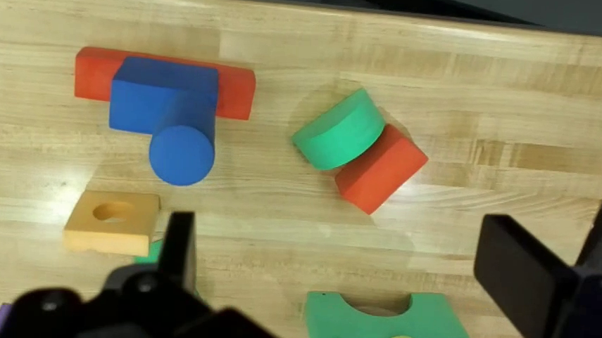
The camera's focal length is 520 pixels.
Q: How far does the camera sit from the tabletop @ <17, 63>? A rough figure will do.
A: Maybe 43 cm.
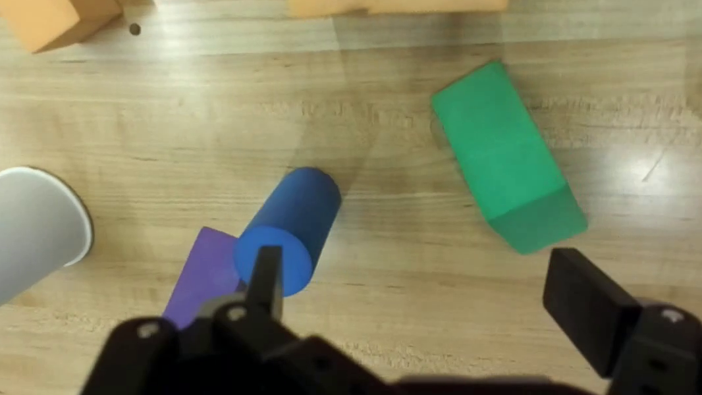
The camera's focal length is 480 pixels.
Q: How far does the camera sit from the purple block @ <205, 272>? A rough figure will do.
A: Maybe 29 cm.
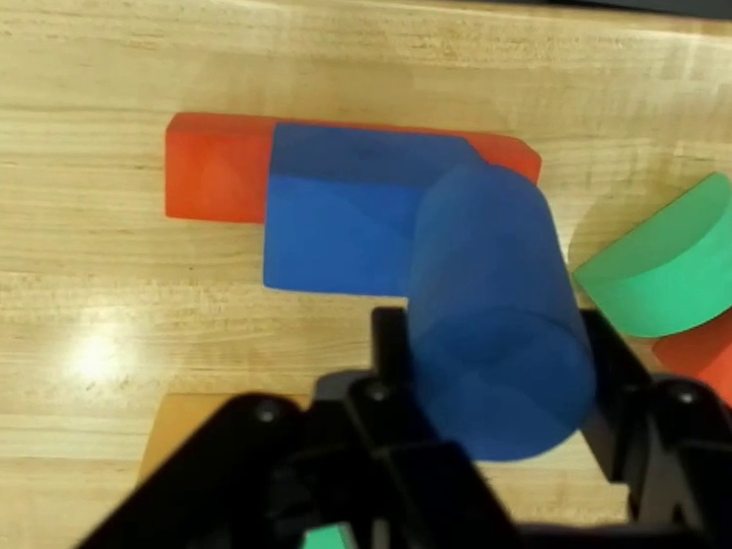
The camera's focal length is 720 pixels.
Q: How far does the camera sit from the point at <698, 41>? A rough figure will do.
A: Maybe 31 cm.
